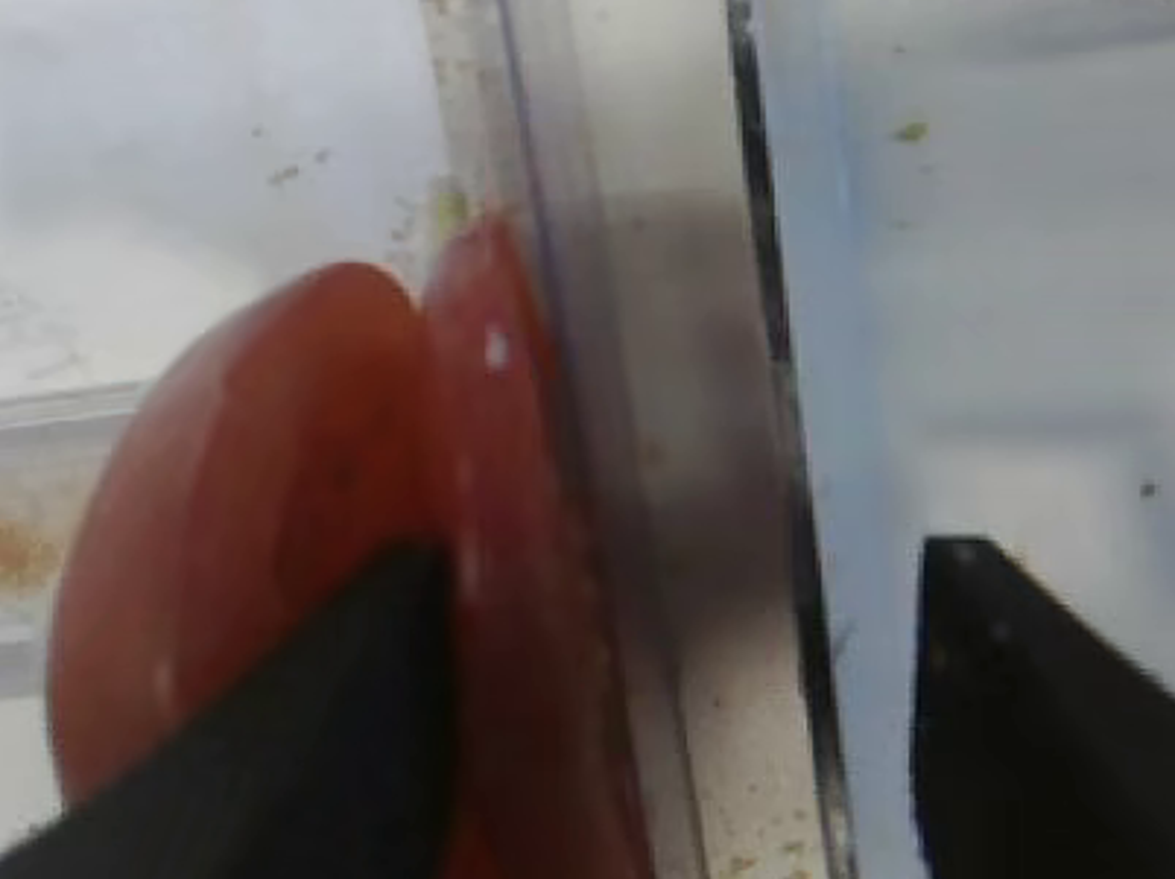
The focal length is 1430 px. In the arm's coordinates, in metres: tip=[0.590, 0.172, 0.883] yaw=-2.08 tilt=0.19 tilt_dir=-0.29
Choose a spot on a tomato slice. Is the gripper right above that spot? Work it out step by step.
Tomato slice: at (539, 684)
Going straight down, the gripper lands at: (698, 466)
Offset right in the image ≈ -0.012 m
Offset up in the image ≈ -0.001 m
Image right, in the arm's axes = (cos(yaw), sin(yaw)) = (cos(-2.08), sin(-2.08)) = (-0.487, -0.873)
Image up, in the arm's axes = (-sin(yaw), cos(yaw)) = (0.873, -0.487)
Move = offset right × image right + offset up × image up = -0.012 × (-0.487, -0.873) + (-0.001) × (0.873, -0.487) = (0.005, 0.011) m
Goal = tip + move = (0.590, 0.172) + (0.005, 0.011) = (0.595, 0.183) m
Distance to move = √(0.005² + 0.011²) = 0.012 m
Lined up (within 0.02 m)? 0.012 < 0.02, so yes
